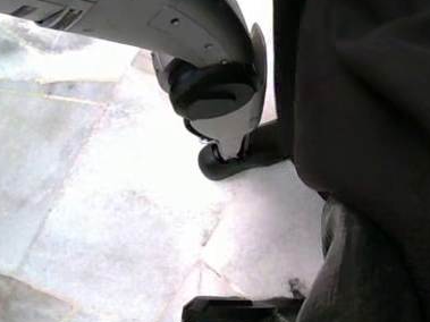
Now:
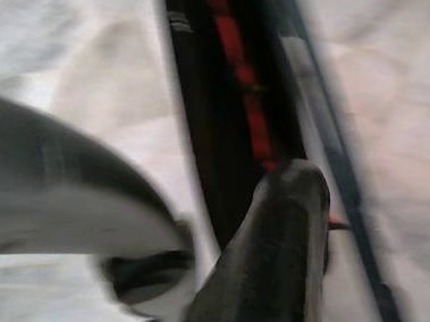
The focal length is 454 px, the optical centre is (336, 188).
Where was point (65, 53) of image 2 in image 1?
out of view
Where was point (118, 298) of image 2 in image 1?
[184, 111]
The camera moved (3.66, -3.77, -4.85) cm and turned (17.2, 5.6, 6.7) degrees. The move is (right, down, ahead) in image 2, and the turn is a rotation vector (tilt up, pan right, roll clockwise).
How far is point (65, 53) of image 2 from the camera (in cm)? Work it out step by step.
Match in image 1: out of view, so can't triangulate
Depth ≈ 106.5 cm
